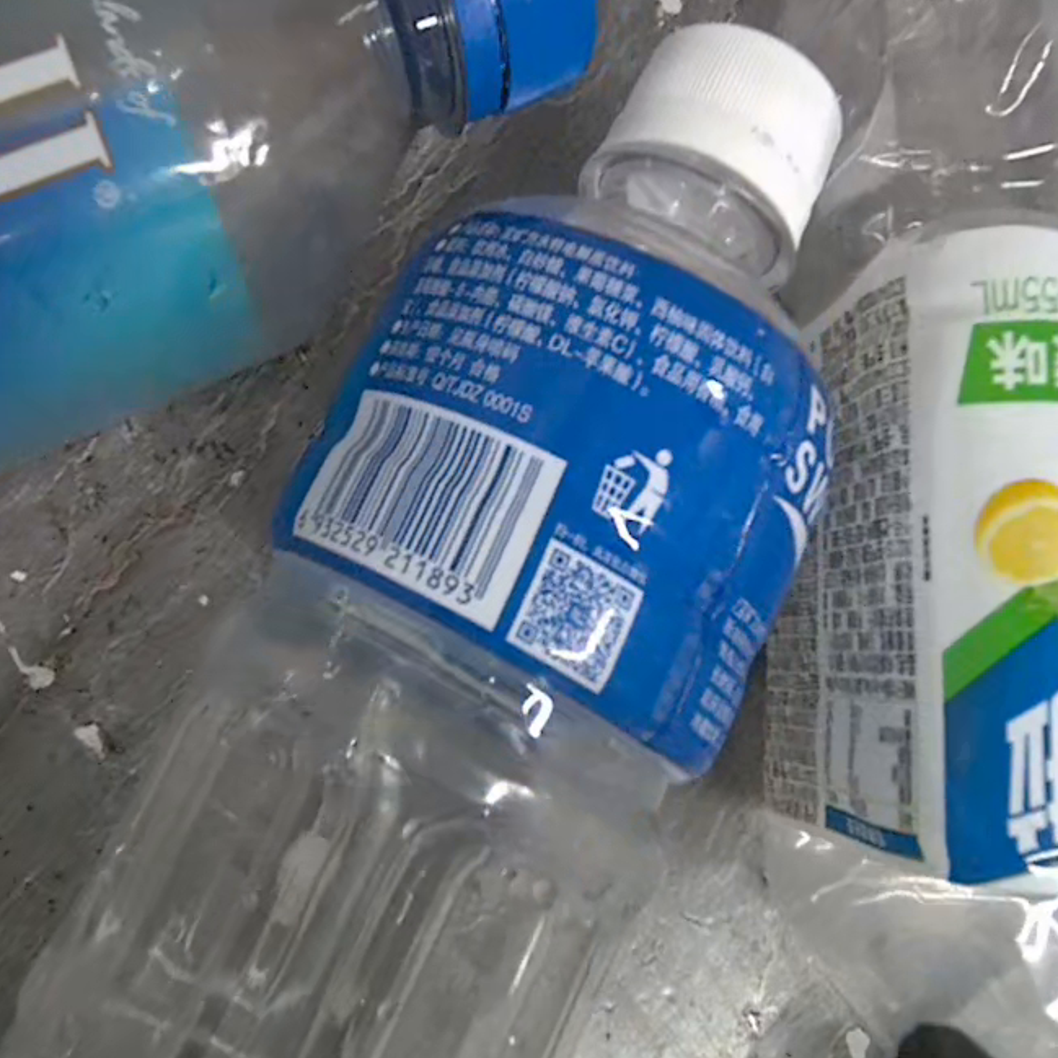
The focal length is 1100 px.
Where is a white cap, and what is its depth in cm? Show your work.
Location: (739, 106)
Opposite edges: (636, 81), (830, 160)
Span in pixels = sqrt((830 - 636)**2 + (160 - 81)**2) = 209 px
Real span ~ 2.8 cm
Distance = focal length * real span / span in pixels = 1100 * 2.8 / 209 = 14.7 cm
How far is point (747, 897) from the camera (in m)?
0.175
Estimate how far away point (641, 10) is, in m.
0.198
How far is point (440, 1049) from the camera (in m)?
0.117
